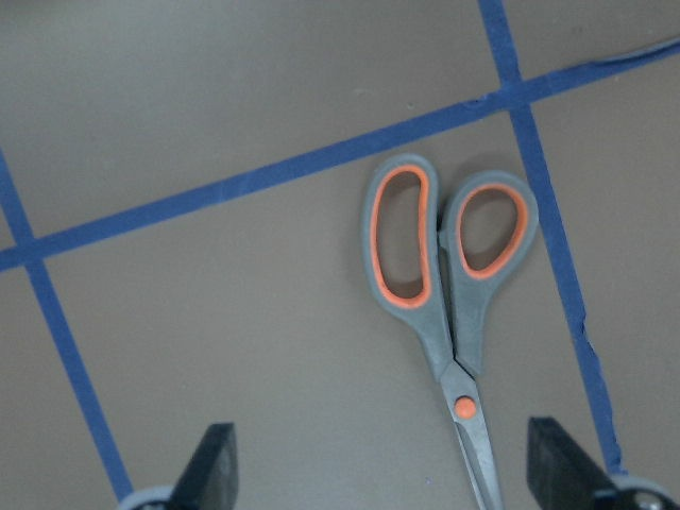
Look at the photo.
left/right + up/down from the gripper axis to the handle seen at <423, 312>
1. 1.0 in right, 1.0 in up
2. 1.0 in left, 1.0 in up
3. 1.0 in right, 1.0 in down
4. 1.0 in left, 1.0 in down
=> 1
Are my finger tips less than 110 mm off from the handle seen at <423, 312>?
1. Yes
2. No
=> 1
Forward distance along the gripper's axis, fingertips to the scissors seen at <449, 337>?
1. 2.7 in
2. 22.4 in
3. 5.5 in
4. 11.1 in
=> 1
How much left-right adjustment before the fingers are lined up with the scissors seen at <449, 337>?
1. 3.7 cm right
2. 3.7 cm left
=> 1
